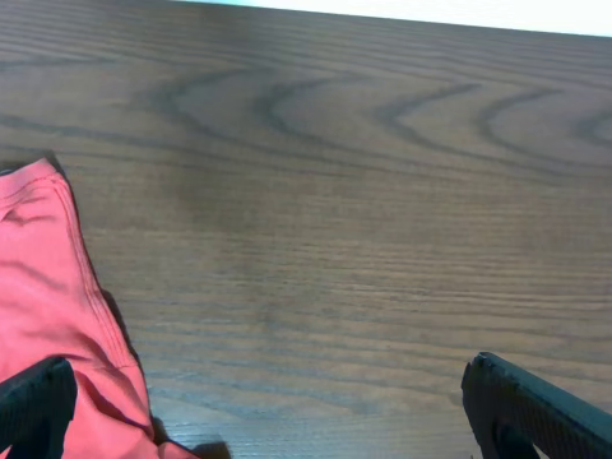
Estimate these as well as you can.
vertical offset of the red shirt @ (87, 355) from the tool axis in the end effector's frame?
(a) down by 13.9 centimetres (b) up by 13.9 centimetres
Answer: (a)
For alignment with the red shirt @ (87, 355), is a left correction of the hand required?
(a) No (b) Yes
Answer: (b)
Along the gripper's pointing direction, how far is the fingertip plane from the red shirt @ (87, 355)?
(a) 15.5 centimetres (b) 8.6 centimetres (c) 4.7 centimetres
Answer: (a)
